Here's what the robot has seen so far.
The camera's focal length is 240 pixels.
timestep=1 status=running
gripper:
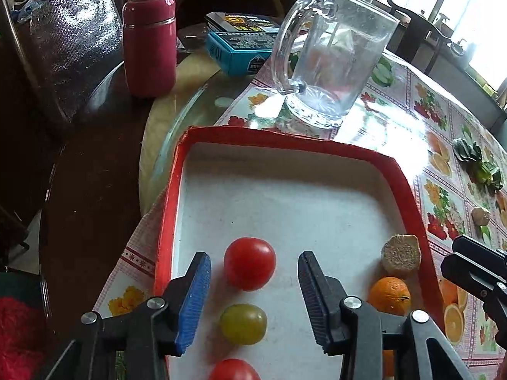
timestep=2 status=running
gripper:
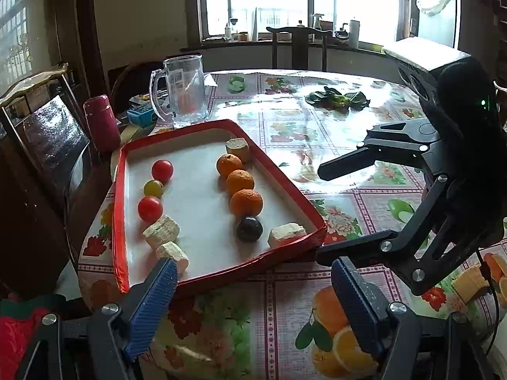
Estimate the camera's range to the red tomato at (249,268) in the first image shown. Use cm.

I'd say 13.1 centimetres.

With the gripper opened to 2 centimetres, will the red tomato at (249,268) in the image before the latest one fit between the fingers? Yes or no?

No.

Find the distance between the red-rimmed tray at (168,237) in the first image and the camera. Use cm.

It's roughly 13.4 centimetres from the lens.

